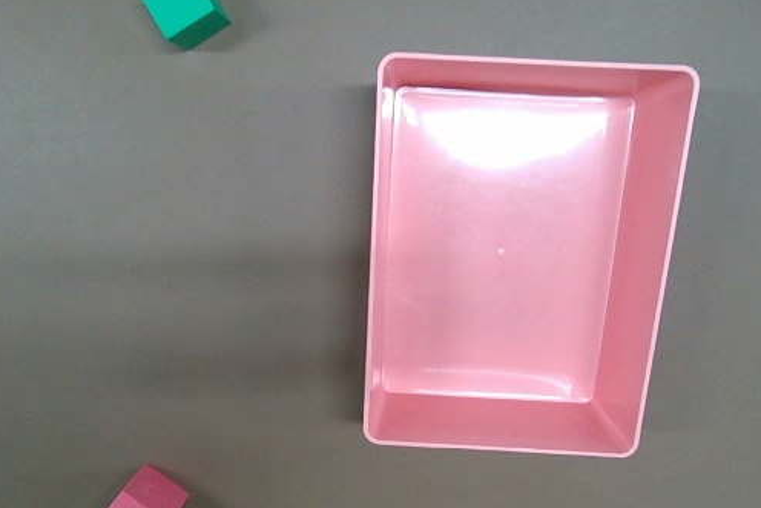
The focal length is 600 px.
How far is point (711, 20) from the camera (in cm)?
51.3
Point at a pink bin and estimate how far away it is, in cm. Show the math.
Position in the image: (662, 264)
Opposite edges: (519, 452), (538, 61)
Size in pixels = √((538 - 519)² + (452 - 61)²) = 391 px
True size ≈ 32.5 cm
Distance = focal length · true size / size in pixels = 600 · 32.5 / 391 = 49.9 cm
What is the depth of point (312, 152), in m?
0.557
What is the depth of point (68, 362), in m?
0.624
